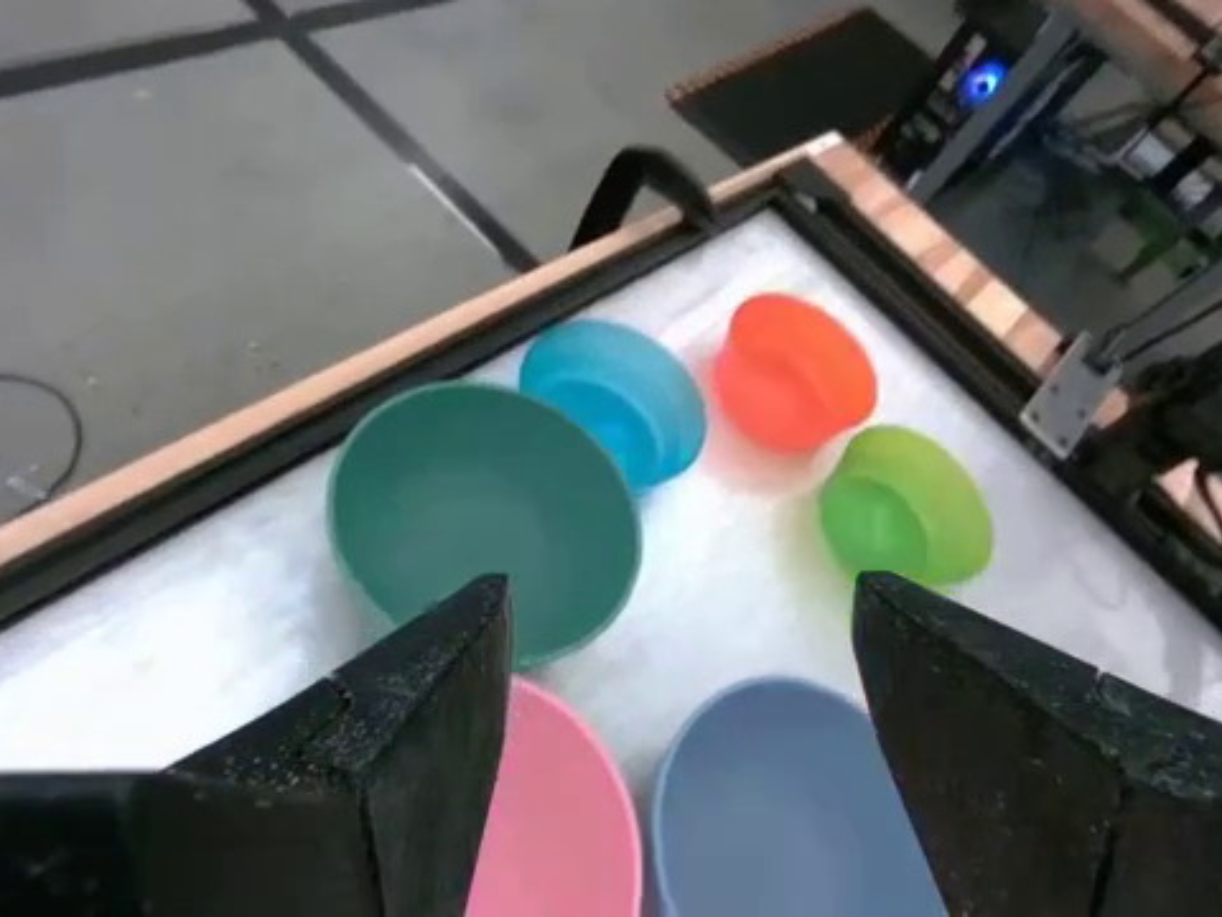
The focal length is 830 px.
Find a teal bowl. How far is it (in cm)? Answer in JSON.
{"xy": [479, 487], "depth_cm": 44.8}
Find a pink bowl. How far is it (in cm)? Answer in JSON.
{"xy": [558, 862], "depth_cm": 35.2}
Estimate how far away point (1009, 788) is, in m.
0.072
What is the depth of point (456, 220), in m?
1.655
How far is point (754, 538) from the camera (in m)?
0.543
